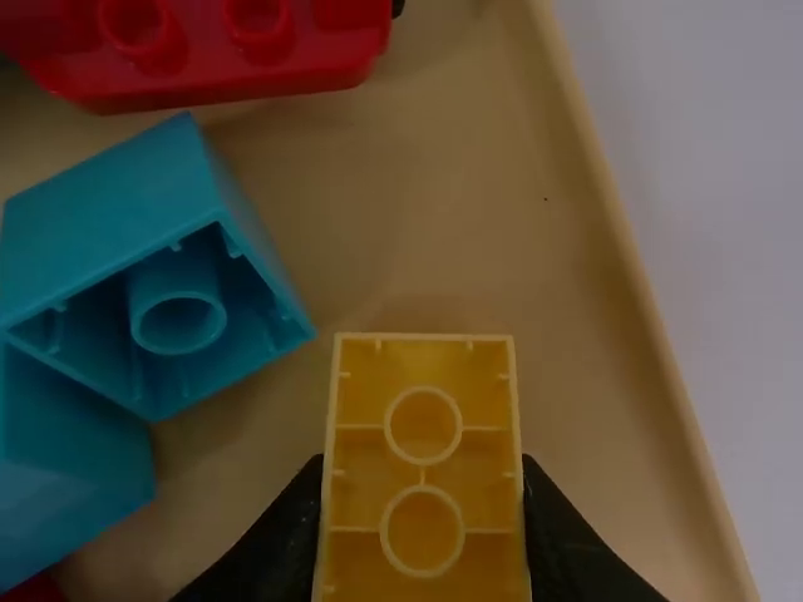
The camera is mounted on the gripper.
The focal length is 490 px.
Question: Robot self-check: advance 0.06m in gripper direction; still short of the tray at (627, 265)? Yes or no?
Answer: no

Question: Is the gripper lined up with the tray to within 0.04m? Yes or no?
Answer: no

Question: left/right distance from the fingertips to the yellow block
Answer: right by 0.001m

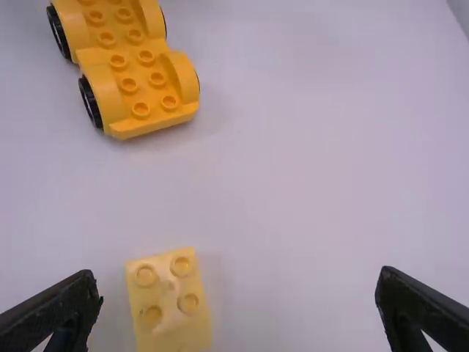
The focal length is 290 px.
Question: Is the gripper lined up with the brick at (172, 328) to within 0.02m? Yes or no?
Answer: no

